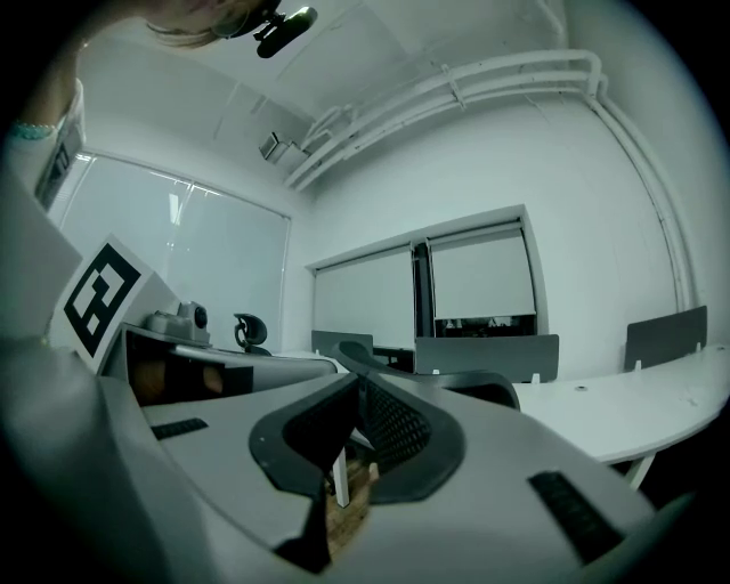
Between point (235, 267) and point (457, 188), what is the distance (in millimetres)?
1999

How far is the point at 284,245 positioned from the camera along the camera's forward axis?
1.870 meters

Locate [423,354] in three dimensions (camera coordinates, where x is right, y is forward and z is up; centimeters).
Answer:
(35.6, 97.3, -38.8)

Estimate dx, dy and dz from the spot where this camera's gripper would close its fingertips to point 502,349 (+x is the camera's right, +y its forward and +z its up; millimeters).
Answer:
(700, 602, -249)

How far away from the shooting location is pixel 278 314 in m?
1.731

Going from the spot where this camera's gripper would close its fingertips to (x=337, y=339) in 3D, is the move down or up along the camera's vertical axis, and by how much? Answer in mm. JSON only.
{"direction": "down", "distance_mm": 376}

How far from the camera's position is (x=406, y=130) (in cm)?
135.6

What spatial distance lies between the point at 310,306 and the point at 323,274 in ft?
1.362

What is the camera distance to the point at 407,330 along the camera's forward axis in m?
1.280

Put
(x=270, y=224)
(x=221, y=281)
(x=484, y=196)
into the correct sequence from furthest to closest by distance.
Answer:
(x=270, y=224), (x=221, y=281), (x=484, y=196)

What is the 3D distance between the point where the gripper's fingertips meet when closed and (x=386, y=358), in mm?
1363

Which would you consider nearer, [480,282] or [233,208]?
[480,282]

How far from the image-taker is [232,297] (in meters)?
1.391

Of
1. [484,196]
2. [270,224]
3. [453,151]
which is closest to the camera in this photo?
[484,196]

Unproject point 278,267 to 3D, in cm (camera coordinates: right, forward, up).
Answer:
(-94.9, 179.7, 24.6)

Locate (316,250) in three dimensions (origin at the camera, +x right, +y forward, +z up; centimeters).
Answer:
(-55.1, 192.4, 45.3)

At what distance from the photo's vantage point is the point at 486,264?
3.358 ft

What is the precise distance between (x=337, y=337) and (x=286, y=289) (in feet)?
2.771

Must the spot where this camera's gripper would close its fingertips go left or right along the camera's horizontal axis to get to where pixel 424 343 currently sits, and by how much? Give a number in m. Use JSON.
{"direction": "right", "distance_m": 0.369}

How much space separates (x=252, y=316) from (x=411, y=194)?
4.495ft

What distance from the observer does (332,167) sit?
204.4cm

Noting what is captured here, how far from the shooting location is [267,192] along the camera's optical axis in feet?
5.622

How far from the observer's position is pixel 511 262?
92.0 centimetres

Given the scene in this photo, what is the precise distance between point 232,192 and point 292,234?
0.822 metres

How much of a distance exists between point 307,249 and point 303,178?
948 millimetres

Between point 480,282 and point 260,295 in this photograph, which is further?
point 260,295

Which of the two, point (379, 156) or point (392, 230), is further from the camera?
point (379, 156)
